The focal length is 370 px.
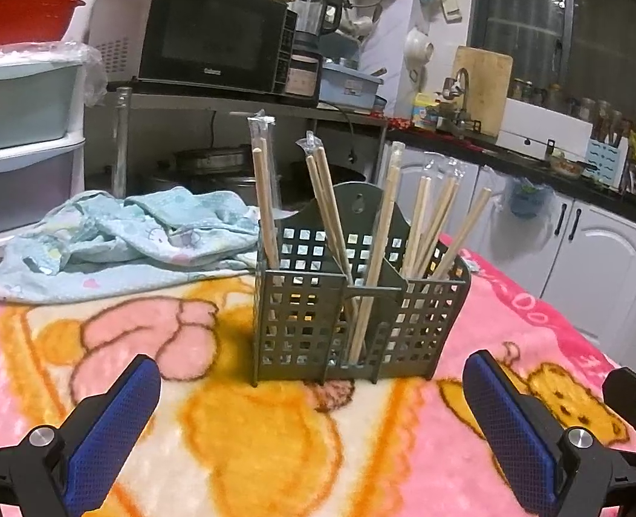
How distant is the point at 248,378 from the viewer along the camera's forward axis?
0.301 metres

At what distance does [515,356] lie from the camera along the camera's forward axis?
0.379 m

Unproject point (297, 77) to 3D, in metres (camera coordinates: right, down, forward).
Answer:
(-0.057, -0.534, 1.009)

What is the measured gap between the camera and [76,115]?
583 mm

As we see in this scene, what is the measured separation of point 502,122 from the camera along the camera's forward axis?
1704 mm

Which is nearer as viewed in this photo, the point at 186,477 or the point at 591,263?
the point at 186,477

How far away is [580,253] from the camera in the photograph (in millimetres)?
1186

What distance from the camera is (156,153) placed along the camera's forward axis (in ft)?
3.523

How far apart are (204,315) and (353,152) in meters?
1.387

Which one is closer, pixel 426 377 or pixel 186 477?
pixel 186 477

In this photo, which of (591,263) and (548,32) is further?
(548,32)

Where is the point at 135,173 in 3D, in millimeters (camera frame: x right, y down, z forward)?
(-530, -248, 978)

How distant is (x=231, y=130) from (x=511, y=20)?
5.738 feet

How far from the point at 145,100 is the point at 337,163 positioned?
1.155 meters

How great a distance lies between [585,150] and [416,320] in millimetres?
1822

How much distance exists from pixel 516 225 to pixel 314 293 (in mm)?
1310

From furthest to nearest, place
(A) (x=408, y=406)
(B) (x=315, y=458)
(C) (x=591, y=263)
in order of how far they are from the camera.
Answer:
(C) (x=591, y=263) → (A) (x=408, y=406) → (B) (x=315, y=458)

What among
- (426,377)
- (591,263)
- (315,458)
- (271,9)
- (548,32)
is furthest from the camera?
(548,32)

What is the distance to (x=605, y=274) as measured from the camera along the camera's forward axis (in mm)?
1136

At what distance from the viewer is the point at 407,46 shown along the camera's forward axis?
1.611 metres

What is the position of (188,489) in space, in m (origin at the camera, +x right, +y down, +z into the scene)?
(-0.080, 0.145, 0.192)

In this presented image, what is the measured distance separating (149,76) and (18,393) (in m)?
0.635

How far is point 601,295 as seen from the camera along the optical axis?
1.163m
